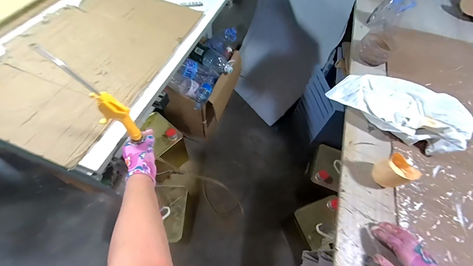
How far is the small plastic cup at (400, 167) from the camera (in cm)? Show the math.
Edge pixels: (375, 182), (410, 164)
True size ~ 7.9 cm
Apparent size = sqrt((410 - 375)**2 + (182 - 164)**2) = 39 px
Focal length ~ 220 px
Depth = focal length * true size / apparent size = 220 * 7.9 / 39 = 44.6 cm
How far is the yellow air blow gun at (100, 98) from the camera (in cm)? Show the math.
Edge pixels: (33, 43), (143, 139)
True size ~ 24.5 cm
Apparent size = sqrt((143 - 33)**2 + (139 - 43)**2) = 146 px
Depth = focal length * true size / apparent size = 220 * 24.5 / 146 = 36.9 cm
